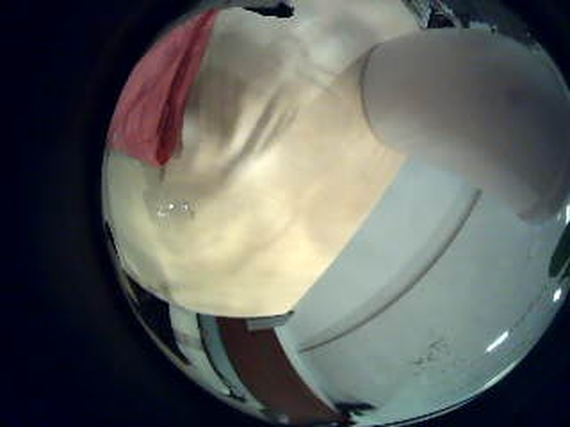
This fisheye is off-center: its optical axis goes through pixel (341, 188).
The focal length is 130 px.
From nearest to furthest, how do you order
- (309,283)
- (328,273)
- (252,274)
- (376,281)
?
(252,274) < (309,283) < (376,281) < (328,273)

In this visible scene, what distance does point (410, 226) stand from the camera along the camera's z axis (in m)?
0.57

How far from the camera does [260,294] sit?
20.1cm

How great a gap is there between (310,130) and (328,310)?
1.03 m

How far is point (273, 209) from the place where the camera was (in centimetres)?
14.1

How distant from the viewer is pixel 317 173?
0.501 feet

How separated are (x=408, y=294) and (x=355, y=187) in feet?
2.06

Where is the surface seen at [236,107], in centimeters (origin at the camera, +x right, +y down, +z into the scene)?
(-8.6, -6.6, 7.9)

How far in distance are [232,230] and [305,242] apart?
0.11 m

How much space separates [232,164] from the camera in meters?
0.10

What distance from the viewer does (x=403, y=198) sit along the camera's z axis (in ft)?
2.07

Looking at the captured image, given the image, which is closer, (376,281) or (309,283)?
(309,283)

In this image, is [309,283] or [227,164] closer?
[227,164]

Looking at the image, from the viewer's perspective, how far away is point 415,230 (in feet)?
1.81

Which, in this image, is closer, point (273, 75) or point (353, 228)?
point (273, 75)

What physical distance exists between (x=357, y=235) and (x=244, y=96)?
76.1cm

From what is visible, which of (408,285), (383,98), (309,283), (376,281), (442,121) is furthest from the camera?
(376,281)

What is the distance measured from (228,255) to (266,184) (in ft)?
0.39

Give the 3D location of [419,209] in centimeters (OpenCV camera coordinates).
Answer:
(36.3, 9.9, 56.8)

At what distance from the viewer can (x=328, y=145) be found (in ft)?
0.47

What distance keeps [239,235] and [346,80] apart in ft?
0.70

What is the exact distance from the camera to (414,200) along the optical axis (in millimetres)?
595

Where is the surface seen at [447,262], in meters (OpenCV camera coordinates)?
(0.446, 0.313, 0.418)
